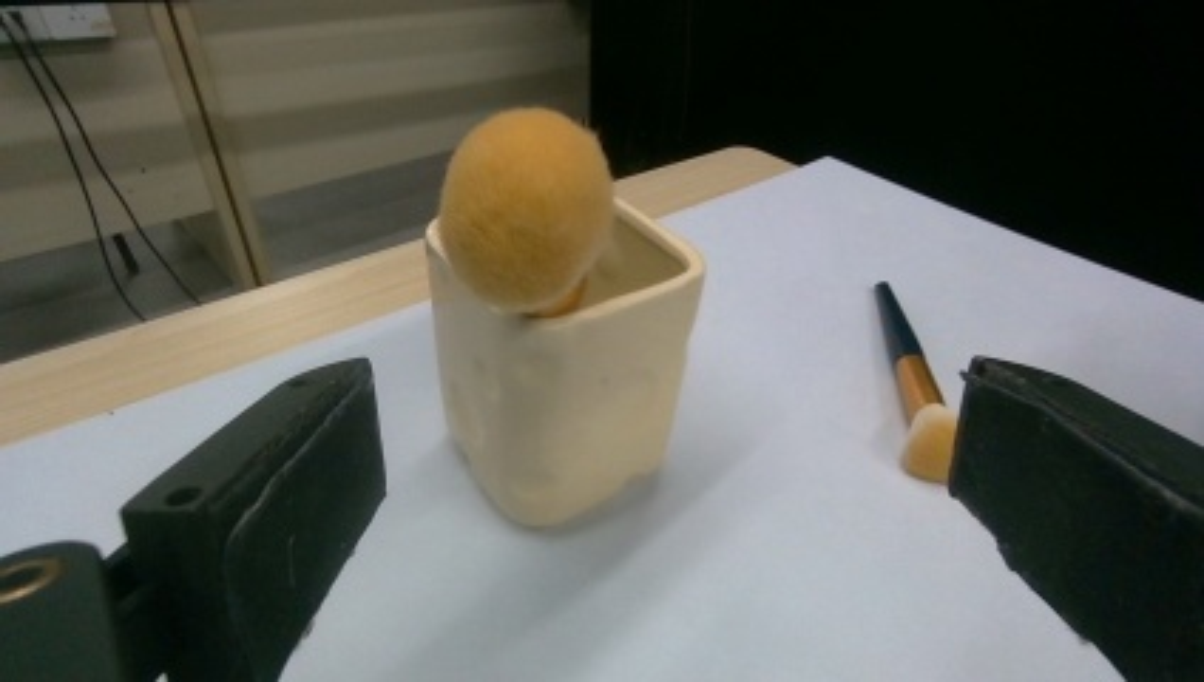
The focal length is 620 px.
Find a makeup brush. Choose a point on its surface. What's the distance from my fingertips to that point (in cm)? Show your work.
Where the fingertips would meet: at (655, 381), depth ~ 11.4 cm
Makeup brush: at (529, 186), depth ~ 13.3 cm
Forward = object depth - fingertip depth = 13.3 - 11.4 = 1.9 cm
Right of the fingertips ~ -2.5 cm
Down from the fingertips ~ -4.1 cm
Distance = sqrt(forward**2 + right**2 + down**2) = sqrt(1.9**2 + (-2.5)**2 + (-4.1)**2) = 5.2 cm
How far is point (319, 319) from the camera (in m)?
0.379
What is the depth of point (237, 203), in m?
1.297
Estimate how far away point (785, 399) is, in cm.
32.8
